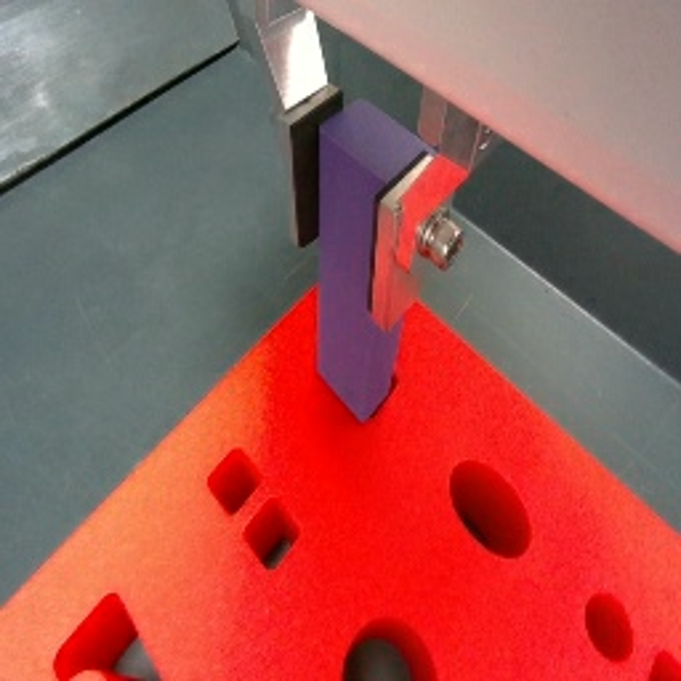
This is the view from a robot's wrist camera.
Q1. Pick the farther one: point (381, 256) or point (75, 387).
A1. Point (75, 387).

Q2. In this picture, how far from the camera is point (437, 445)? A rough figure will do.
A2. Around 0.19 metres.

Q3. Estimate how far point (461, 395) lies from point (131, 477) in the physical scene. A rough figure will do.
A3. I'd say 0.16 metres.

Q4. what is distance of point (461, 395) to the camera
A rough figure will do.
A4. Point (461, 395) sits about 0.20 metres away.

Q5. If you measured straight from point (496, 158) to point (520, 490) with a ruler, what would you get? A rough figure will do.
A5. About 0.19 metres, straight-line.

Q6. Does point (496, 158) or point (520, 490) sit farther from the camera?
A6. I'd go with point (496, 158).

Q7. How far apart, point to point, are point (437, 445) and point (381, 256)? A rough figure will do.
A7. It comes to 0.09 metres.

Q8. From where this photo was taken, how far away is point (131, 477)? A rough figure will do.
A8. Roughly 0.18 metres from the viewpoint.

